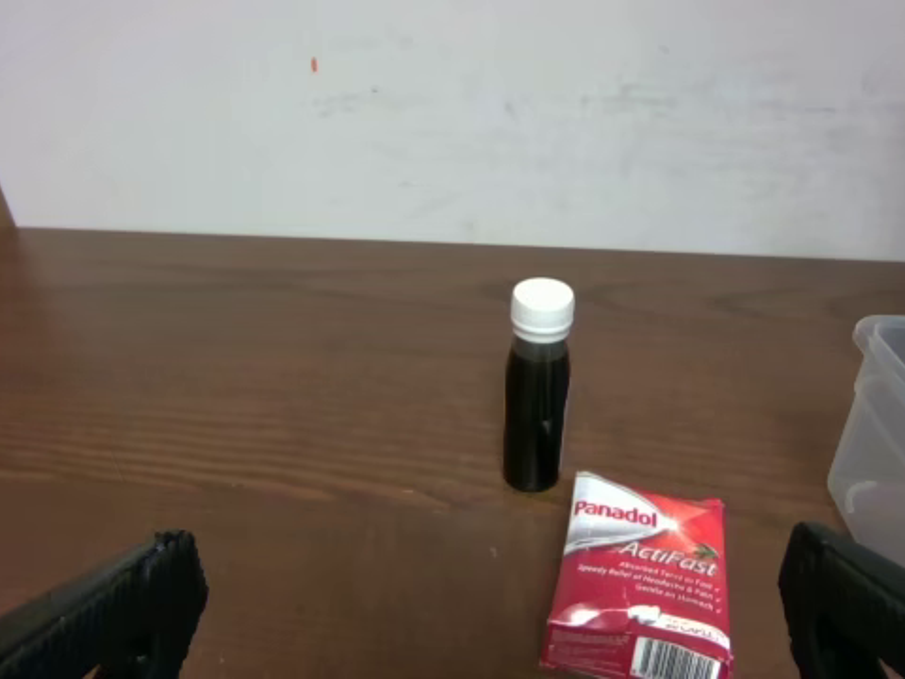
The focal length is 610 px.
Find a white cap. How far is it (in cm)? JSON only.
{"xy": [542, 298], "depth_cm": 28.7}
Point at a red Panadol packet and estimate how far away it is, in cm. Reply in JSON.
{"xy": [638, 619], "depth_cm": 23.2}
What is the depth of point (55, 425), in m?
0.381
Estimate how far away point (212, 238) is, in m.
0.636
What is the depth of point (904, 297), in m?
0.527
